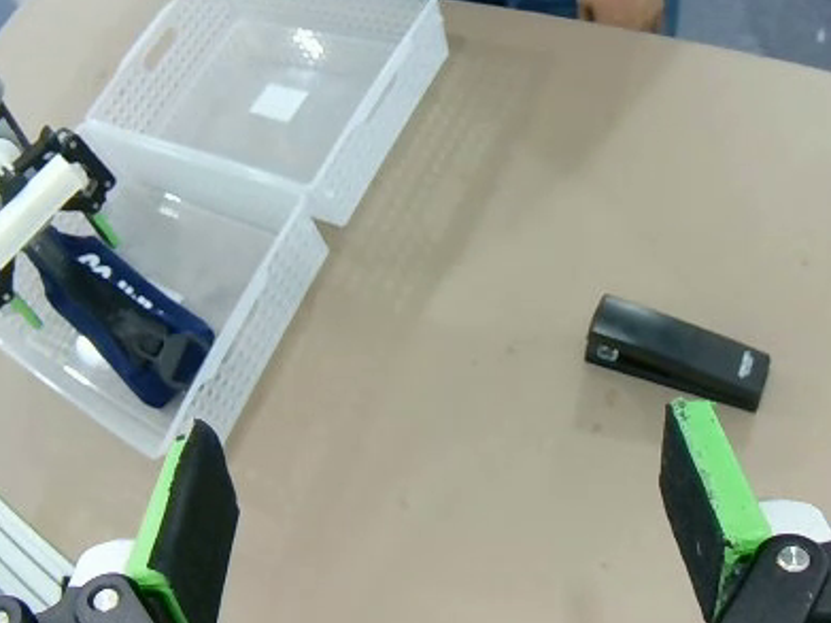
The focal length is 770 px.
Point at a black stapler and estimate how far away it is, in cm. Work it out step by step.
Location: (636, 339)
Endpoints: (592, 326), (763, 383)
Size in pixels = sqrt((763 - 592)^2 + (383 - 326)^2) = 180 px
Actual size: about 11.0 cm
Distance from the camera = focal length * actual size / size in pixels = 770 * 11.0 / 180 = 47.1 cm
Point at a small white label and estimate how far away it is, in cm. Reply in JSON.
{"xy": [277, 103], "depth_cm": 68.1}
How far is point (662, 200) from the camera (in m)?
0.558
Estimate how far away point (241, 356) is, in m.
0.513
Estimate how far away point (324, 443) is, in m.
0.515
